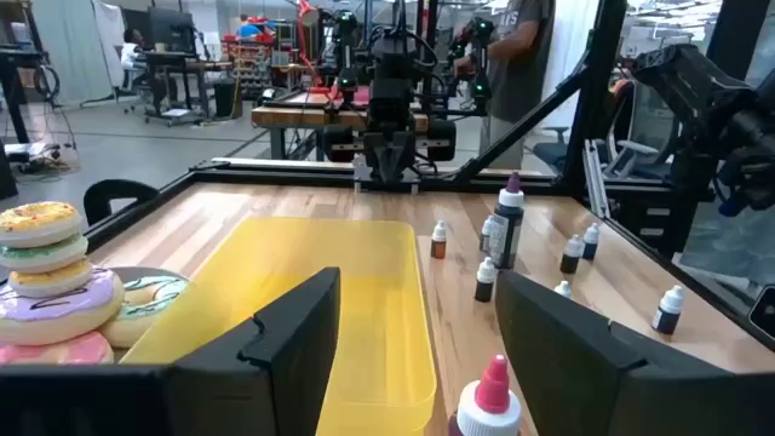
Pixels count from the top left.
If the lens is focused on the white cap at column 671, row 303, should I tell the photographer to turn the focus farther or nearer to sharpen the pink-capped bottle at column 486, row 417? Answer: Nearer.
If you spun the picture half a turn, which of the white cap at column 671, row 303 or the pink-capped bottle at column 486, row 417 would sit lower in the frame? Answer: The white cap.
If the image were rotated 90 degrees counterclockwise, would the pink-capped bottle at column 486, row 417 be above or below the white cap at column 671, row 303? Answer: Below.
Would the lens need a longer focus distance for the pink-capped bottle at column 486, row 417 than for the white cap at column 671, row 303? Answer: No.
A hand sweeping in sideways from the right side of the frame would come level with which one first, the pink-capped bottle at column 486, row 417 or the white cap at column 671, row 303? Answer: The white cap.
